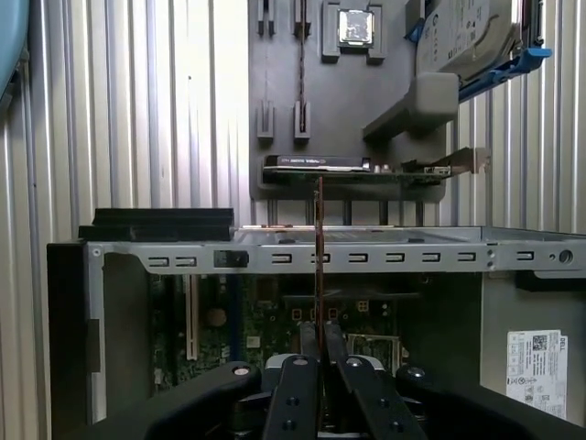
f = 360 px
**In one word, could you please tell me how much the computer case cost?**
Unknown

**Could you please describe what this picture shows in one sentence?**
A black robotic gripper holds a thin circuit board, seen edge-on, above an open computer case, with other computer parts on a grey tray resting on a ridged metallic surface.

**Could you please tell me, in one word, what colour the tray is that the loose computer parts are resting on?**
Grey

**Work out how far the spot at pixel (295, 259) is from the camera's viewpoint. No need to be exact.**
The estimated depth of the spot at pixel (295, 259) from the camera is 21 centimeters.

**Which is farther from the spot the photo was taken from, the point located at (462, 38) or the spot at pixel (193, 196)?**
From the camera's viewpoint, the farther of the point located at (462, 38) and the spot at pixel (193, 196) is the spot at pixel (193, 196).

